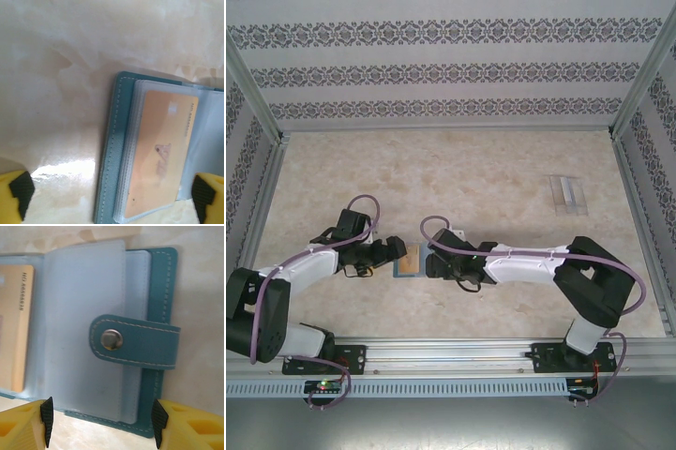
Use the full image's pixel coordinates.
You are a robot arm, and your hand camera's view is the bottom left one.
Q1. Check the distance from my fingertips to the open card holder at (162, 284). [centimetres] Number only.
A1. 7.4

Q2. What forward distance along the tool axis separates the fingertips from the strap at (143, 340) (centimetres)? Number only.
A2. 1.4

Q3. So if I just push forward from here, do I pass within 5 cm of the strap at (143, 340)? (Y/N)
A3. Y

